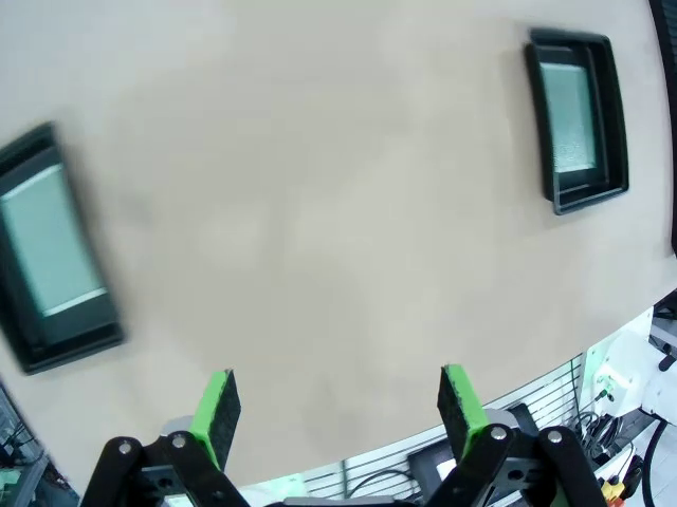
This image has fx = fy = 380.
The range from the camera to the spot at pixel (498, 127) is 0.330 m.
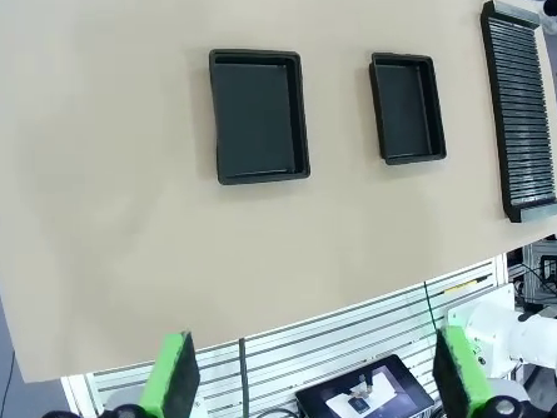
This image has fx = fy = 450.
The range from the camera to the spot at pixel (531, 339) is 0.843 m.
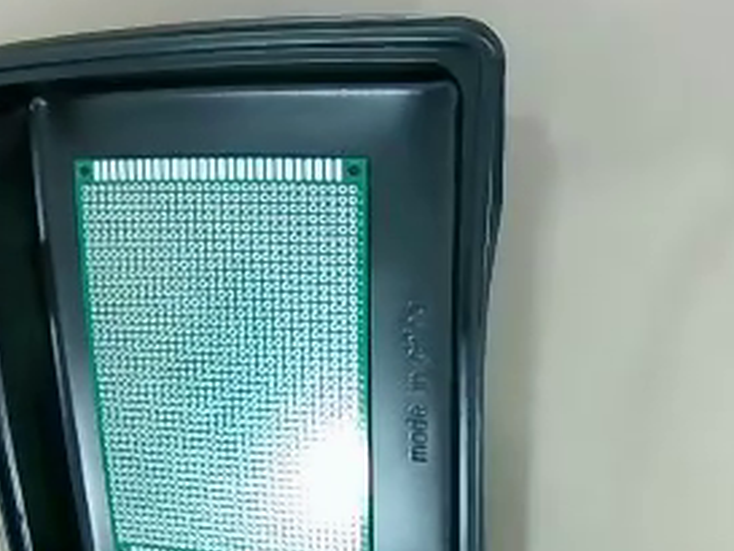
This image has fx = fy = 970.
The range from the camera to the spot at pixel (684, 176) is 0.225 m.
